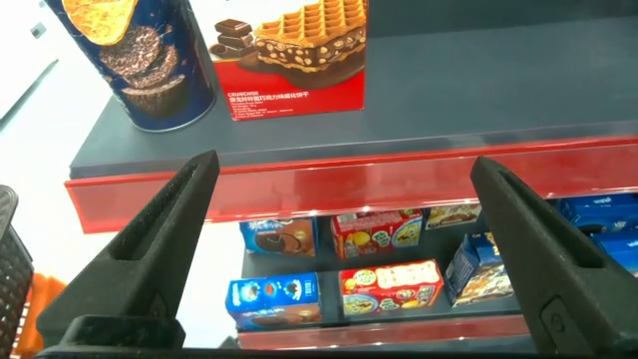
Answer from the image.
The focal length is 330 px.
viewer distance to the surface at <30, 338> - 26.9 centimeters
true distance the surface at <109, 152> to the surface at <30, 338> - 19.0 centimeters
d(the surface at <446, 42>, the surface at <234, 214>) - 23.2 centimeters
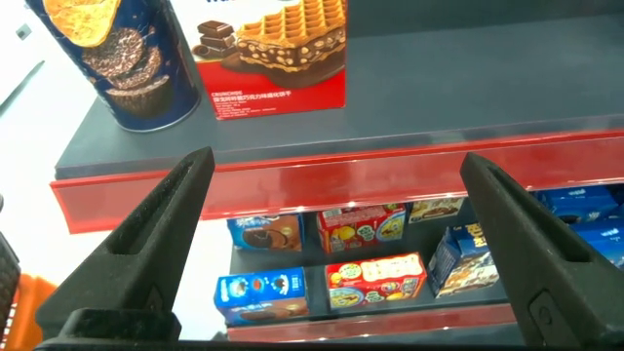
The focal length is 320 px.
viewer distance to the surface at <171, 253> - 9.1 centimeters
true distance the surface at <250, 197> to the surface at <171, 253> - 12.0 centimeters
d(the surface at <547, 293>, the surface at <525, 259>) - 1.1 centimeters
